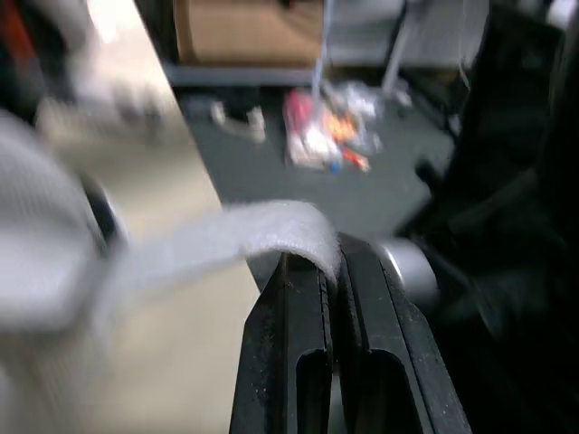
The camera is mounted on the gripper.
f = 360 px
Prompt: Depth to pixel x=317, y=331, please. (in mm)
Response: About 61 millimetres from the camera.

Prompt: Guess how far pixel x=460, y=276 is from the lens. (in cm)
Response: It's roughly 30 centimetres from the lens.

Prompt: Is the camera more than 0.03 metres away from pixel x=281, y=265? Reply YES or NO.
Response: YES

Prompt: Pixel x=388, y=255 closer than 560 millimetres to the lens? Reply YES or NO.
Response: YES

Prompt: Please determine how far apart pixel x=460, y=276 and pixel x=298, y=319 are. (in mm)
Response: About 274 millimetres, straight-line.

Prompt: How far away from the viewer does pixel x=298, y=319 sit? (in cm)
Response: Depth: 6 centimetres.

